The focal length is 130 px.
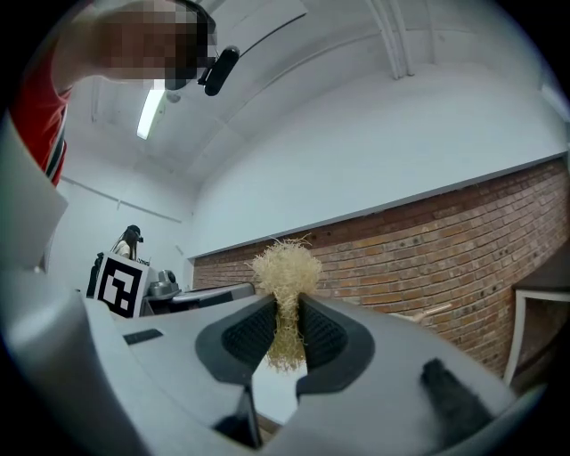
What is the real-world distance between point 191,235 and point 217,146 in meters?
1.74

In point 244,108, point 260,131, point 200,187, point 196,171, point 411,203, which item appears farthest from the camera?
point 200,187

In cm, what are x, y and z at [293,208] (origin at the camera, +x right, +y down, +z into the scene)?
(4.9, -15.0, 103.7)

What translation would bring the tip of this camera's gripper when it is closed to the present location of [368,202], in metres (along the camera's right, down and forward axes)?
(0.492, -0.206, 0.622)

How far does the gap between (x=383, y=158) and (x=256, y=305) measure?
1054 millimetres

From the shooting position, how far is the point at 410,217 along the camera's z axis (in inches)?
26.49

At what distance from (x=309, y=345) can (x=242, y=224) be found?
1.38 m

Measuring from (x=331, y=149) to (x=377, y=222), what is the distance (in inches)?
26.73

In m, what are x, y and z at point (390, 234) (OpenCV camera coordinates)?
(0.650, 0.042, 0.726)

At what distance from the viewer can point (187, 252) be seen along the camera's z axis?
2.20 m

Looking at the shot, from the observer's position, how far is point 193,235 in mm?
2189

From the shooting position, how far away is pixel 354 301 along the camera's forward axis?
0.74 meters

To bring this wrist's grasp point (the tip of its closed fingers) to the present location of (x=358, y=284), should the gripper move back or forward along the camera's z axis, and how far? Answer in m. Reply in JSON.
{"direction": "forward", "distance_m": 0.650}

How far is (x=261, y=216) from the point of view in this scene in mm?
1227

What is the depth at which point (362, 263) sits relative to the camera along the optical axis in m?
0.78

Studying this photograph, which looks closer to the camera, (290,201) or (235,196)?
(290,201)

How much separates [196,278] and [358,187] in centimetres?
268.7

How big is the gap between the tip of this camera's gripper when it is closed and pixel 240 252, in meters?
1.51

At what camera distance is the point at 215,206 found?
1.91 metres

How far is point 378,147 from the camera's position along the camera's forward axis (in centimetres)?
75.9

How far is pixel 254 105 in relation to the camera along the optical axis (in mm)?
1467

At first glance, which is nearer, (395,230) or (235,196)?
(395,230)

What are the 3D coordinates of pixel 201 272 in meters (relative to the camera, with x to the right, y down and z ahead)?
(-1.424, 0.749, 1.964)

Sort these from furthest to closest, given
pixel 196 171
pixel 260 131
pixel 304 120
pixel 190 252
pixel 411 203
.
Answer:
pixel 196 171
pixel 190 252
pixel 260 131
pixel 304 120
pixel 411 203

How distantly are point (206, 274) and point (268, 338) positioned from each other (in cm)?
226.2

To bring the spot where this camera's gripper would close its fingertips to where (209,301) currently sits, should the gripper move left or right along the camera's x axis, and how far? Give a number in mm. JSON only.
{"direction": "left", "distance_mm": 78}

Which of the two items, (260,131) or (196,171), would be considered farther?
(196,171)
